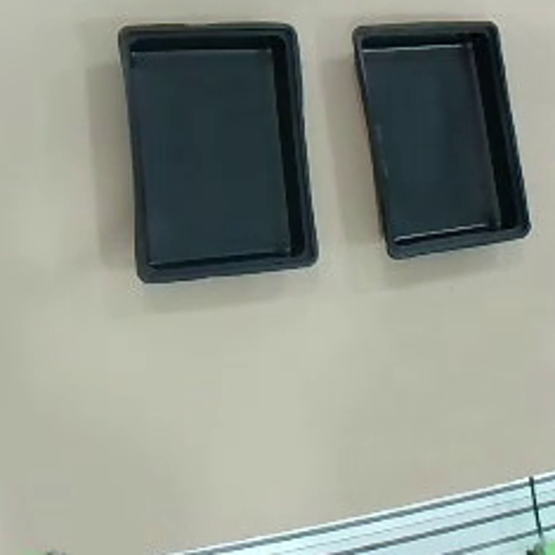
- Hey, how wide's the tray located at (216,88)?
[A] 21 centimetres
[B] 13 centimetres
[C] 53 centimetres
[D] 33 centimetres
- [B] 13 centimetres
- Work out how long the tray located at (216,88) is.
[A] 9 centimetres
[B] 19 centimetres
- [B] 19 centimetres
- What depth does the camera see the tray located at (216,88) at?
[A] 65 centimetres
[B] 32 centimetres
[C] 16 centimetres
[D] 8 centimetres
- [A] 65 centimetres
